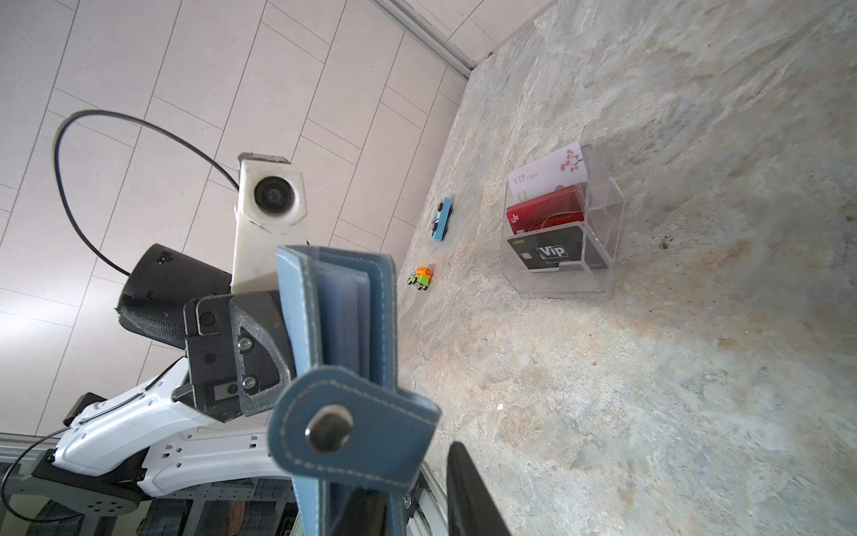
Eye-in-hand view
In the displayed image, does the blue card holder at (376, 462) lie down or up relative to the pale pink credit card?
down

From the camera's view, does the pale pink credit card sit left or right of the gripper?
right

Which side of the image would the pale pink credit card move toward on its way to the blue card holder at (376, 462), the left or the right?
left

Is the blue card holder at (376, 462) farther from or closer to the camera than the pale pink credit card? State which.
closer

